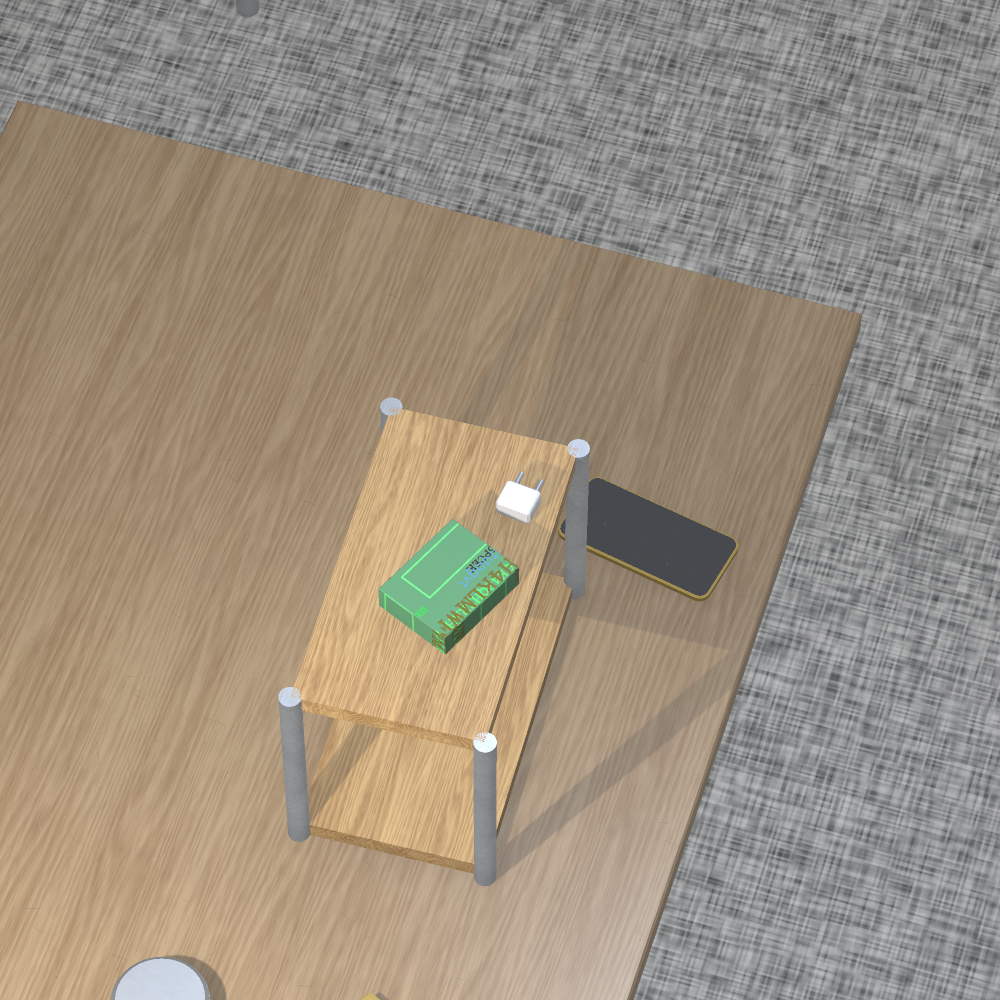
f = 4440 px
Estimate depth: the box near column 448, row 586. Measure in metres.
3.77 m
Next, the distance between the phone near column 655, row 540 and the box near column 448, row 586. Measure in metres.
0.38 m
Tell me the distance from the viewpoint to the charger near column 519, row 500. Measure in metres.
3.83 m
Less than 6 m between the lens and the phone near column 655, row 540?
yes
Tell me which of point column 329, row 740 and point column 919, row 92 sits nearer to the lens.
point column 329, row 740
